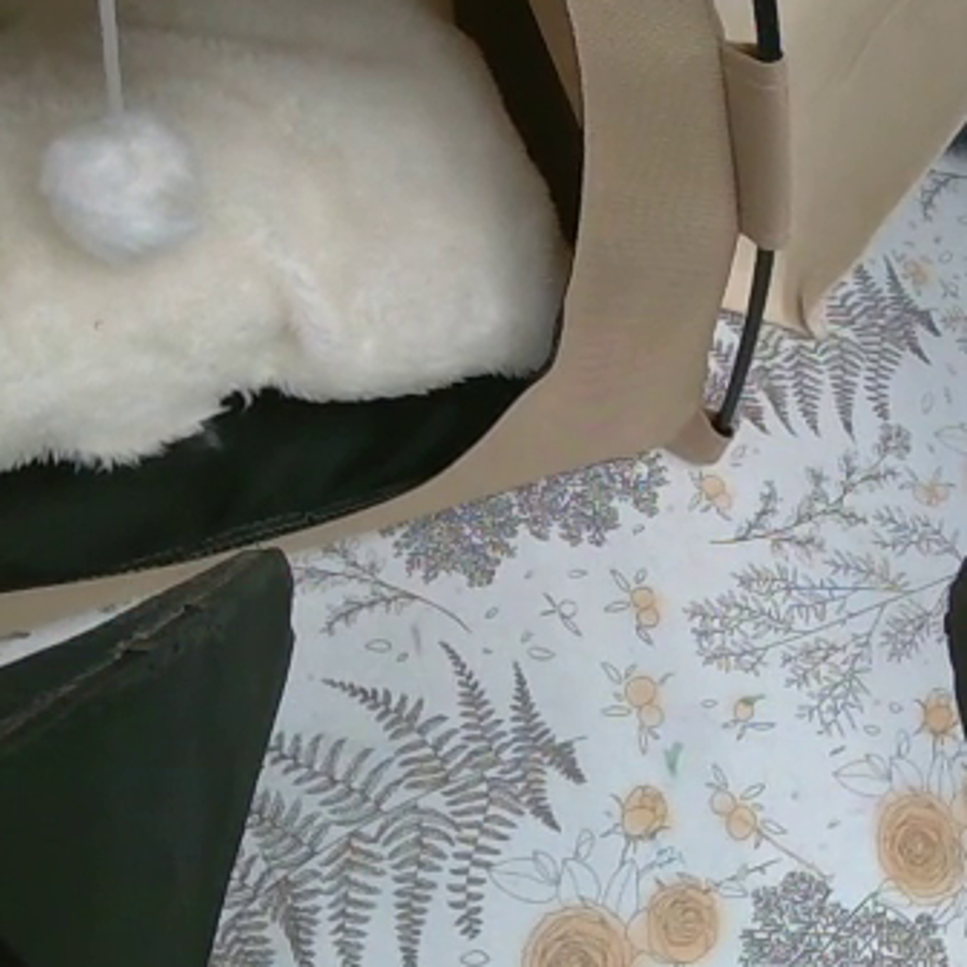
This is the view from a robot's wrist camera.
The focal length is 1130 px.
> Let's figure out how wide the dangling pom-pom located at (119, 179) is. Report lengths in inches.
1.5 inches
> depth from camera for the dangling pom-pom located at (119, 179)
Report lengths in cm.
28.6 centimetres
